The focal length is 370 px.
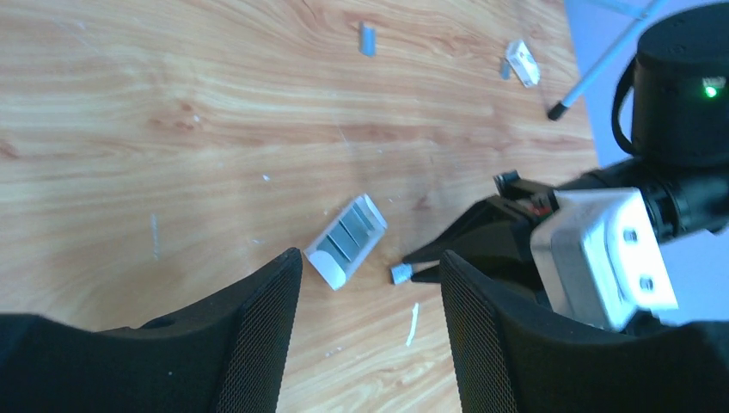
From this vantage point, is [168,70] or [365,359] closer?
[168,70]

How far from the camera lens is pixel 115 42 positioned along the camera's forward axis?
18.6 centimetres

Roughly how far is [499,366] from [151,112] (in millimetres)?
201

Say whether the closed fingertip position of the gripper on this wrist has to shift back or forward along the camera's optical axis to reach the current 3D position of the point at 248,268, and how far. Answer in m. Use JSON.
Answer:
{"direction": "forward", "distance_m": 0.065}

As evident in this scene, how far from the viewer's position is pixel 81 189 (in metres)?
0.168

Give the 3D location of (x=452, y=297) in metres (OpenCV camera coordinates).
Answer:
(0.027, 0.029, 0.122)

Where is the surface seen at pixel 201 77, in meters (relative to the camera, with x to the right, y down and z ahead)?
(-0.098, -0.077, 0.213)

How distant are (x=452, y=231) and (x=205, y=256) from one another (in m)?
0.177

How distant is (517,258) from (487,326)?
0.408 feet

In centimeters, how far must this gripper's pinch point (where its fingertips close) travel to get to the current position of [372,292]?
13.1

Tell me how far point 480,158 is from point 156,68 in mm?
311

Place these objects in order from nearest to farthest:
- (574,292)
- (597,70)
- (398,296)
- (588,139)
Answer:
(574,292), (398,296), (597,70), (588,139)

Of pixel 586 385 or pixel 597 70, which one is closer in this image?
pixel 586 385

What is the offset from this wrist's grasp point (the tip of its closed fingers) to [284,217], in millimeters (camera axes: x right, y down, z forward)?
(-54, -14, 85)

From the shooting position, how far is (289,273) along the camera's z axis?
0.406 ft

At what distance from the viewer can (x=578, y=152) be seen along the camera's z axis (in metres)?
0.607

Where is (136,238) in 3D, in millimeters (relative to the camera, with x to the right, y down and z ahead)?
(-115, 14, 180)

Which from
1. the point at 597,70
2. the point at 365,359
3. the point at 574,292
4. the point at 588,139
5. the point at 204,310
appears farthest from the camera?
the point at 588,139

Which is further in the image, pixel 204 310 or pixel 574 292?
pixel 574 292

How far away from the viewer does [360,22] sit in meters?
0.308

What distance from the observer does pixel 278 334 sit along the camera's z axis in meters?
0.113

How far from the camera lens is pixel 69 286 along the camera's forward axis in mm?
160

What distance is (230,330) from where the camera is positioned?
0.245 feet

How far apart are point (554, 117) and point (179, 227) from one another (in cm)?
52.5

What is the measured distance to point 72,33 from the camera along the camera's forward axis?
0.175 metres

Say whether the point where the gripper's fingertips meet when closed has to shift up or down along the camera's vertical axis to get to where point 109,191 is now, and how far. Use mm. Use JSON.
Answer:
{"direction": "up", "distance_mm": 27}

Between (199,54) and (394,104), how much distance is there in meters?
0.160
